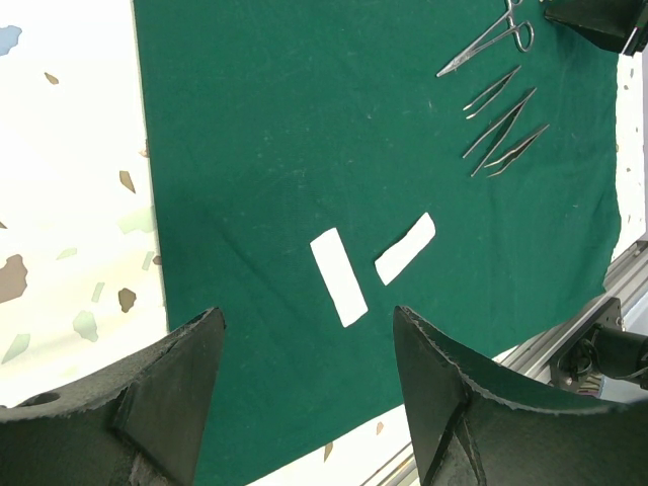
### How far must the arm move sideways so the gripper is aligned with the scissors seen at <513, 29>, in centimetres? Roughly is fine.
right by 19

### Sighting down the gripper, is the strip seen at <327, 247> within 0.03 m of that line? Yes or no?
No

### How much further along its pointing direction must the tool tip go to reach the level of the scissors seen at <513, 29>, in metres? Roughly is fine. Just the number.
0.33

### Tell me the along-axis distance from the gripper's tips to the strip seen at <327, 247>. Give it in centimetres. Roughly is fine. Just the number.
10

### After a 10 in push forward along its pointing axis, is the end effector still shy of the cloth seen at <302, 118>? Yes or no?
No

